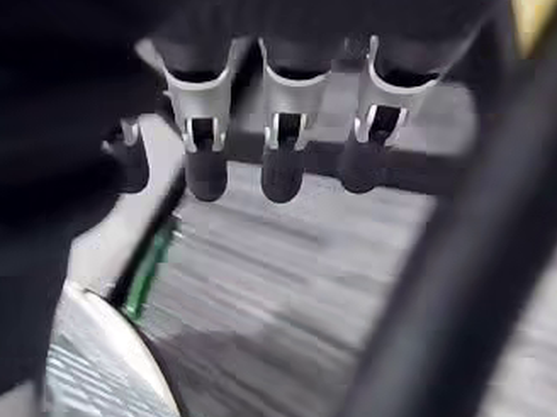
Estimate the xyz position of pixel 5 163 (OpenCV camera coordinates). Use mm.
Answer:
(-29, -5, 53)

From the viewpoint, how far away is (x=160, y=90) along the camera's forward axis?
0.069 metres

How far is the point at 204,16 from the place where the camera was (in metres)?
0.084

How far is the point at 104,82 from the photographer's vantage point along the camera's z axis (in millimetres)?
58

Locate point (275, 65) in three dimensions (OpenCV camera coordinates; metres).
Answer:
(-0.001, -0.034, 0.129)

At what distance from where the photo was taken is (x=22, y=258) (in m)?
0.058

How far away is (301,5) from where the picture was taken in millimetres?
85

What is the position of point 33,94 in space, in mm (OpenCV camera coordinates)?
(-25, -12, 51)

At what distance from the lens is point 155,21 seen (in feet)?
0.200

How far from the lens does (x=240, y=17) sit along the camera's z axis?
8.5cm

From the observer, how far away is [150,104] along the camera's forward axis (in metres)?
0.067

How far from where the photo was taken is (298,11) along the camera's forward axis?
8.6 cm
